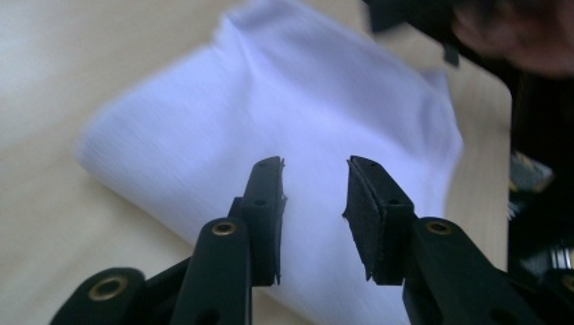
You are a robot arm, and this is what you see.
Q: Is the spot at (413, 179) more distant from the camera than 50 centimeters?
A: no
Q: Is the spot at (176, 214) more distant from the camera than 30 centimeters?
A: no
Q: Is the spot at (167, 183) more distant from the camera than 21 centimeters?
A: no
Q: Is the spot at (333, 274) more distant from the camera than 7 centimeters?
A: yes
